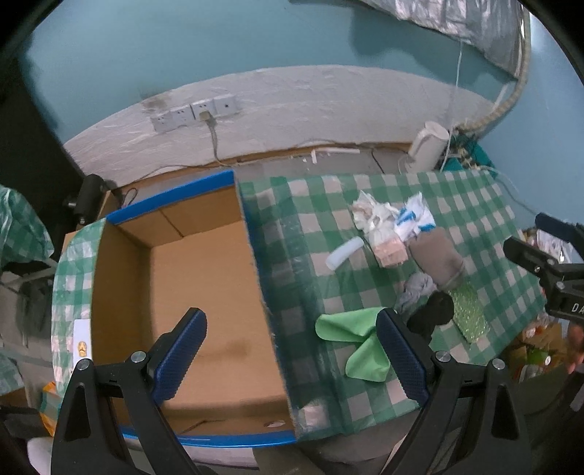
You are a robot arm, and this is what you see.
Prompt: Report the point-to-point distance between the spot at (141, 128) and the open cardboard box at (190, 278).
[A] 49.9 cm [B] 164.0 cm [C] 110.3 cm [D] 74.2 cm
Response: [D]

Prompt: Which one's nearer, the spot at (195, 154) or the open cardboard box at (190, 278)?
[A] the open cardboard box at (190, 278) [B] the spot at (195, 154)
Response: [A]

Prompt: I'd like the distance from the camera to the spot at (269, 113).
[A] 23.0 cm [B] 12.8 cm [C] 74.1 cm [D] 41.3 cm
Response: [C]

